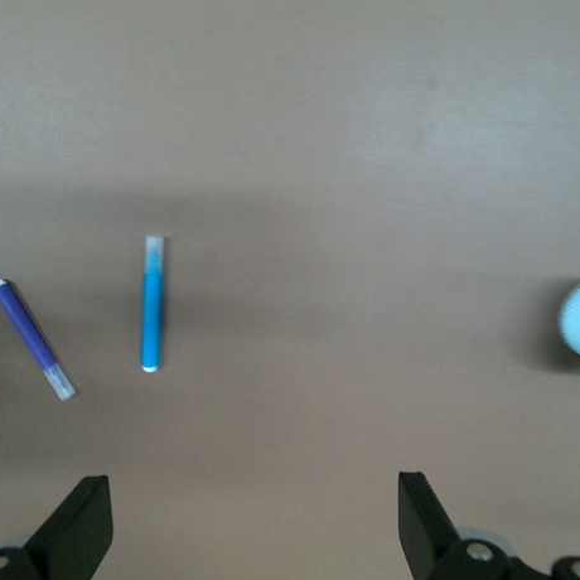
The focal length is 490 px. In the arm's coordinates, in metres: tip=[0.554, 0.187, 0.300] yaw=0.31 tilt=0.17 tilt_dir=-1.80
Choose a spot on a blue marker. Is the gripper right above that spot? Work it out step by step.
Blue marker: at (3, 290)
Going straight down, the gripper lands at: (301, 285)
Error right in the picture ≈ -0.282 m
Error up in the picture ≈ -0.004 m
Picture right, in the arm's axes = (cos(yaw), sin(yaw)) = (cos(0.31), sin(0.31)) = (0.952, 0.305)
Picture up, in the arm's axes = (-sin(yaw), cos(yaw)) = (-0.305, 0.952)
Move = error right × picture right + error up × picture up = -0.282 × (0.952, 0.305) + (-0.004) × (-0.305, 0.952) = (-0.267, -0.090) m
New position = tip + move = (0.554, 0.187) + (-0.267, -0.090) = (0.287, 0.097) m
Distance to move = √((-0.267)² + (-0.090)²) = 0.282 m
Lined up (within 0.02 m)? 0.282 ≥ 0.02, so no
